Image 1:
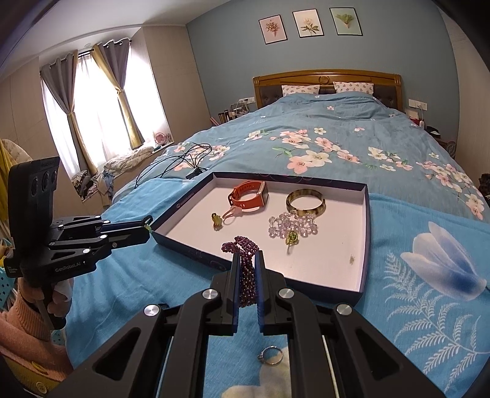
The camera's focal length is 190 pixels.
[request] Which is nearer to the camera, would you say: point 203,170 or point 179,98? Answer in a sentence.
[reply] It looks like point 203,170 is nearer.
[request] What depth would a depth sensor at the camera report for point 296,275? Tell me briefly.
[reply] 0.19m from the camera.
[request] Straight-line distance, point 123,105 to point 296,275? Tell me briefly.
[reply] Best guess: 2.77m.
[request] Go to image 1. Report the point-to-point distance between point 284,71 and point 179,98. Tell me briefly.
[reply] roughly 1.48m
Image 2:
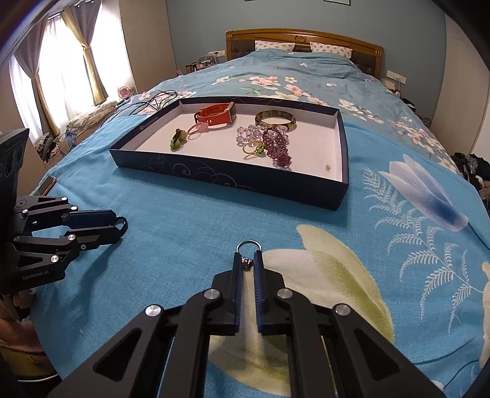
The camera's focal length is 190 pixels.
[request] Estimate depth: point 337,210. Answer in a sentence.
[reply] Its depth is about 0.15m.
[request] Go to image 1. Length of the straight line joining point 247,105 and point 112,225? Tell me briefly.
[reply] Roughly 2.64m.
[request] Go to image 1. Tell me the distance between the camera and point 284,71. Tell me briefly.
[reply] Approximately 1.79m.
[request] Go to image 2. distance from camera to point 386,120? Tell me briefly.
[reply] Estimated at 0.52m.
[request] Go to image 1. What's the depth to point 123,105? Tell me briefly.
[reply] Close to 1.81m.
